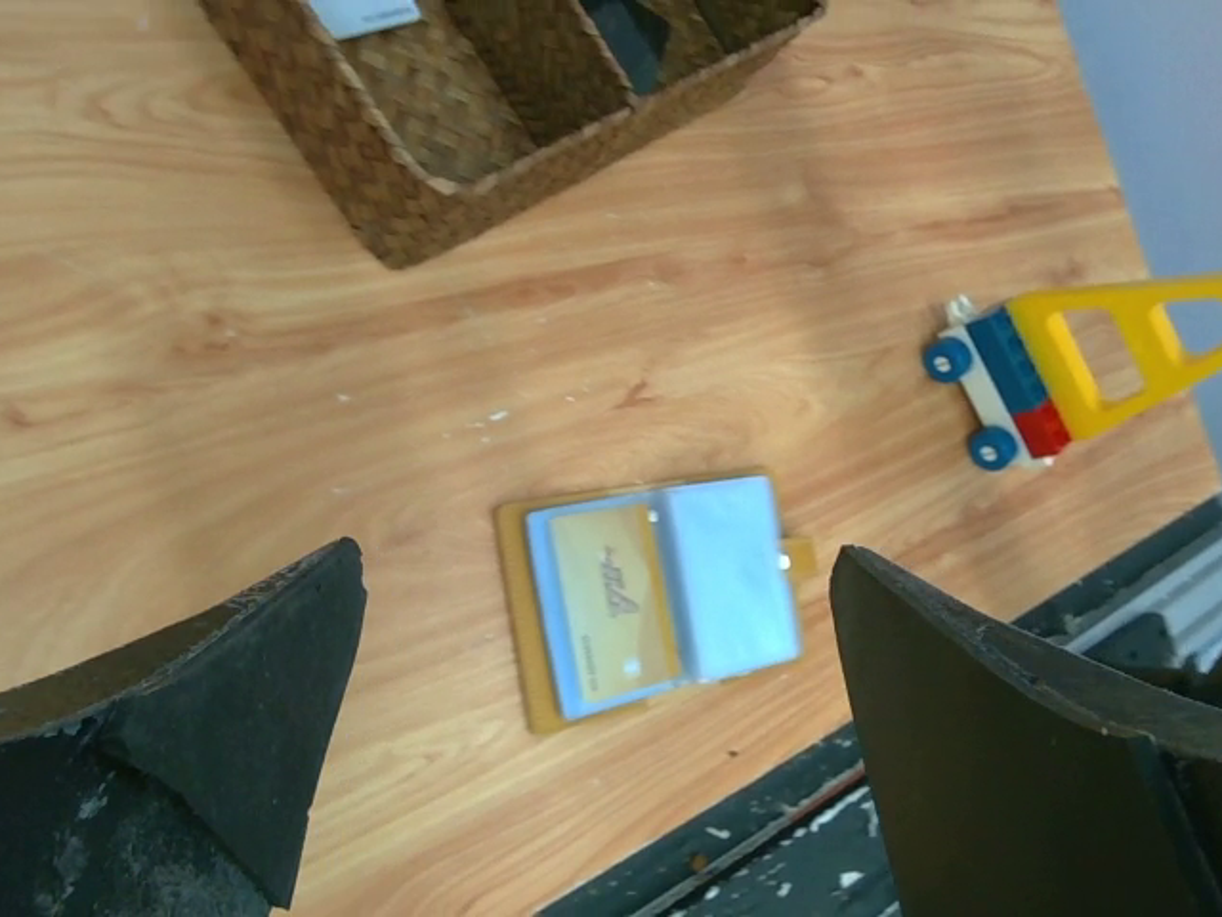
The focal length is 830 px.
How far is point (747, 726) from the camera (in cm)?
41.6
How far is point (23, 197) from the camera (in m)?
0.309
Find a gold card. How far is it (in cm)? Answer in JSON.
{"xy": [604, 539], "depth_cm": 38.7}
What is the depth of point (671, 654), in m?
0.394
